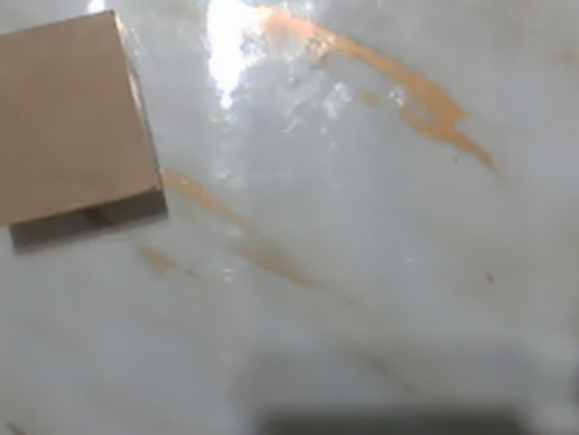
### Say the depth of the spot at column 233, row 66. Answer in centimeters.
42.5 cm.

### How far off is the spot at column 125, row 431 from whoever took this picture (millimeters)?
426 mm.

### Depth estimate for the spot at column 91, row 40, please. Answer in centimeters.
36.5 cm.

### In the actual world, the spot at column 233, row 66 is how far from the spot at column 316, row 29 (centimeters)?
3.3 cm.

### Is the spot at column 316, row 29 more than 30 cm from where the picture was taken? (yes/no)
Yes.

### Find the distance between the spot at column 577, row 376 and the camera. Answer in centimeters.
43.1 cm.

